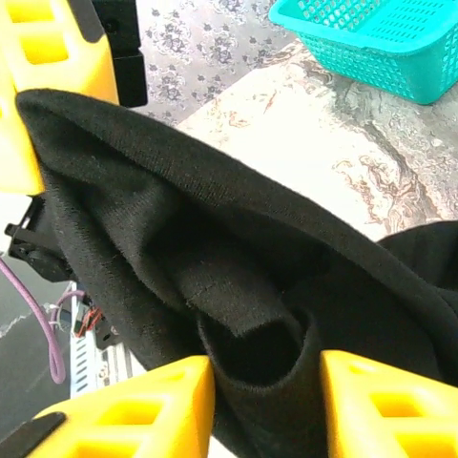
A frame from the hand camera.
<question>How far left or right should I steer the arm to line up with the teal basket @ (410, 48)?</question>
<answer>12.8 cm to the right.</answer>
<question>How far forward, along the gripper's axis, is the teal basket from the tips of the jaws?</question>
<answer>28.7 cm.</answer>
<question>how much up/down does the arm need to go, in the end effector's frame, to face the teal basket straight on</question>
<answer>7.8 cm up.</answer>
